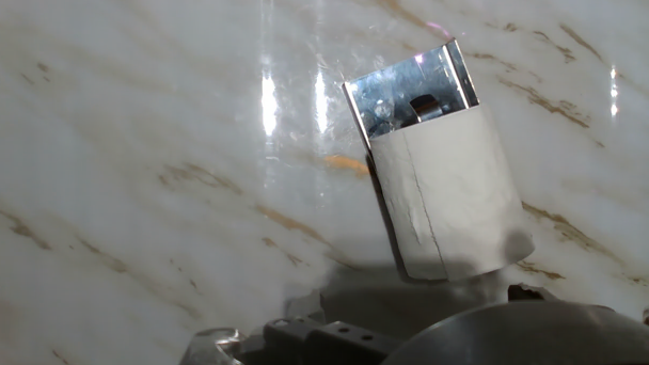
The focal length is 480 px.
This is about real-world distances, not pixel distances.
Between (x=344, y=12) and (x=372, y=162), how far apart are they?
0.134 metres

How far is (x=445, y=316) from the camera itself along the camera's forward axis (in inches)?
16.92

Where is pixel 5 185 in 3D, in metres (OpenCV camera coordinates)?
(-0.281, 0.002, 0.430)

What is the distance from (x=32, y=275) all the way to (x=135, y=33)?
9.14 inches

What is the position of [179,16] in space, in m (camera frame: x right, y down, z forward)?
(-0.126, -0.145, 0.426)

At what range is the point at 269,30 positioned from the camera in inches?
16.75

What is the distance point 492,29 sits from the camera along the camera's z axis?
16.63 inches

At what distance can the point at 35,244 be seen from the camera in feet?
1.412

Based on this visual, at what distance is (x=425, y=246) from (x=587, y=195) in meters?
0.190

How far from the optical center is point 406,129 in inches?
12.87

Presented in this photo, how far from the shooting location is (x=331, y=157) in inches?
16.81

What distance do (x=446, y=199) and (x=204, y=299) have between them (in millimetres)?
236

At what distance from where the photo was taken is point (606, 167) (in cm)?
42.6

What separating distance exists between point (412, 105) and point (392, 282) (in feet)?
0.541

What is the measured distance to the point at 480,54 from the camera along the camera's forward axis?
16.66 inches

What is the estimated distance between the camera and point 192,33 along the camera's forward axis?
42.6 cm

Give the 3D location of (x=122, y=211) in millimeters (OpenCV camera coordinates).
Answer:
(-179, 26, 430)

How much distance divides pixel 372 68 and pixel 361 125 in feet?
0.166
